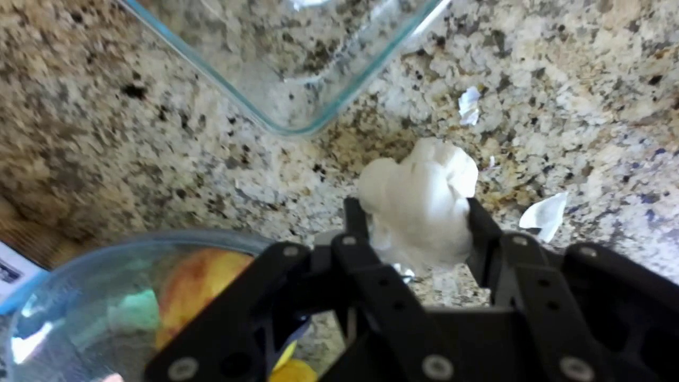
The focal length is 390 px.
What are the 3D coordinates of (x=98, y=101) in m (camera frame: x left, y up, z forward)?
(0.189, 0.071, 0.302)

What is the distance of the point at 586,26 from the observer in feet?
0.885

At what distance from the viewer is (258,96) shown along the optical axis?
0.970ft

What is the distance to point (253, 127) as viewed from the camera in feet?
1.006

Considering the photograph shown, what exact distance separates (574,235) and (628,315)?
0.266 meters

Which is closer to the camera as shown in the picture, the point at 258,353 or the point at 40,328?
the point at 258,353

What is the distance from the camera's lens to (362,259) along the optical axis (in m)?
0.115

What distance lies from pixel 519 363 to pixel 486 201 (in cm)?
26.3

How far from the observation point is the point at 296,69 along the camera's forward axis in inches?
11.28

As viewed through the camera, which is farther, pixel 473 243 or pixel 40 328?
pixel 40 328

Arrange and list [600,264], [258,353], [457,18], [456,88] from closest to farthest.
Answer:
[258,353] → [600,264] → [457,18] → [456,88]

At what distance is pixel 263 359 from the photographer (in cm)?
8.9

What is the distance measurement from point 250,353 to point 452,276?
0.308m

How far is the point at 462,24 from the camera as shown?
272 millimetres

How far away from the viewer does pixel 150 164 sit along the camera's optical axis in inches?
12.73

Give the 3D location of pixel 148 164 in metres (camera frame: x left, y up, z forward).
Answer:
(0.160, 0.023, 0.323)

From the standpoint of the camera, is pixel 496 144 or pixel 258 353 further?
pixel 496 144

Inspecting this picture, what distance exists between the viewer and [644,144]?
304mm

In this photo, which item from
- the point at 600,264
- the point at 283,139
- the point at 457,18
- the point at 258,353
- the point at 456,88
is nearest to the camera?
the point at 258,353

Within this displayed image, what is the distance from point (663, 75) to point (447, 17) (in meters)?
0.164

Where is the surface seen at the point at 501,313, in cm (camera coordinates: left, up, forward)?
(-3.9, -3.0, 9.7)

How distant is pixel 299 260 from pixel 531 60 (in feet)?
0.821

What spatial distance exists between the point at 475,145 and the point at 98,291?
11.87 inches
